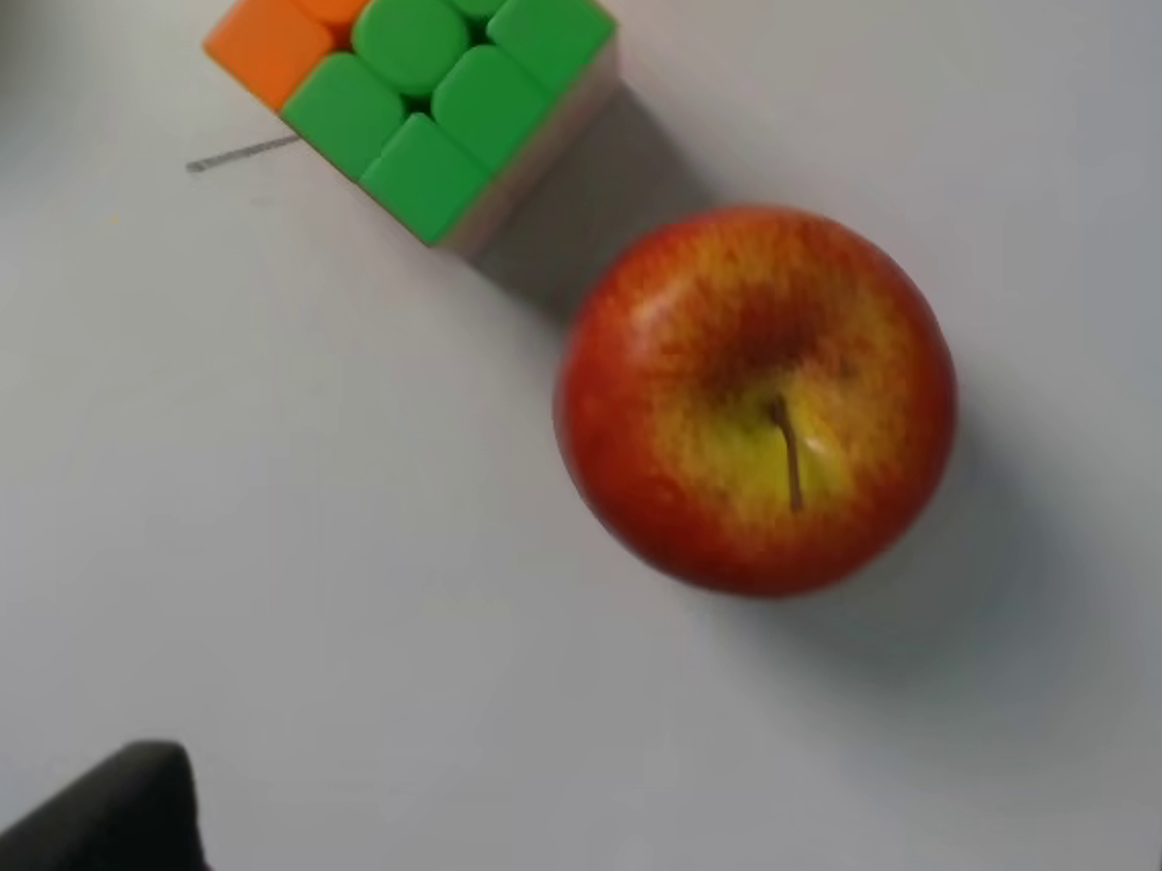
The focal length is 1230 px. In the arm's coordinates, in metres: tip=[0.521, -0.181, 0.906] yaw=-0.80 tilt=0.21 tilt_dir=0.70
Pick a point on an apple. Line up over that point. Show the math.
Apple: pixel (759, 386)
Spot straight below the gripper: (656, 533)
Gap right in the picture: about 0.018 m
Gap up in the picture: about 0.026 m
Picture right, in the arm's axes = (cos(yaw), sin(yaw)) = (cos(-0.80), sin(-0.80)) = (0.697, -0.717)
Picture up, in the arm's axes = (-sin(yaw), cos(yaw)) = (0.717, 0.697)
Move = gap right * picture right + gap up * picture up = 0.018 * (0.697, -0.717) + 0.026 * (0.717, 0.697) = (0.031, 0.005) m
New position = tip + move = (0.521, -0.181) + (0.031, 0.005) = (0.552, -0.176) m
Length of the move = sqrt(0.031^2 + 0.005^2) = 0.031 m
Lined up before the move (within 0.02 m)? 0.031 >= 0.02, so no
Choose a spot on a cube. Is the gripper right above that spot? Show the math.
Cube: pixel (441, 78)
Spot straight below the gripper: (656, 533)
Gap right in the picture: about -0.038 m
Gap up in the picture: about 0.080 m
Picture right, in the arm's axes = (cos(yaw), sin(yaw)) = (cos(-0.80), sin(-0.80)) = (0.697, -0.717)
Picture up, in the arm's axes = (-sin(yaw), cos(yaw)) = (0.717, 0.697)
Move = gap right * picture right + gap up * picture up = -0.038 * (0.697, -0.717) + 0.080 * (0.717, 0.697) = (0.031, 0.083) m
New position = tip + move = (0.521, -0.181) + (0.031, 0.083) = (0.552, -0.098) m
Length of the move = sqrt(0.031^2 + 0.083^2) = 0.089 m
Lined up (within 0.02 m)? 0.089 >= 0.02, so no
